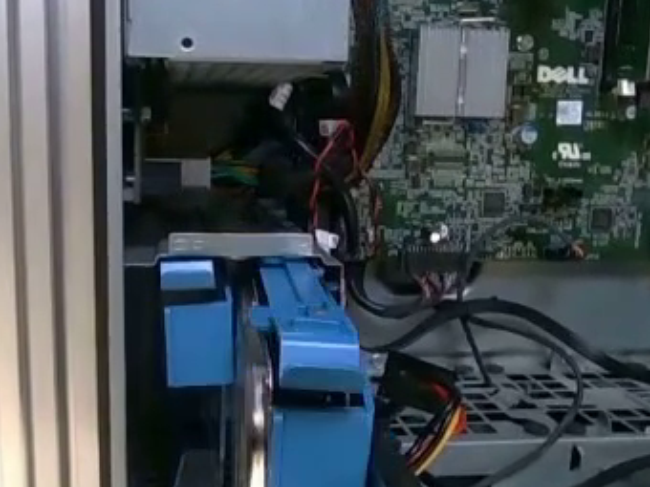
From the viewpoint of this photo, the disk at [304, 390] is 15.6 cm away.
From the viewpoint of this photo, the case wall at [108, 84] is 20.3 cm away.
The range from the camera to the spot at pixel [354, 474] is 15.4 cm.
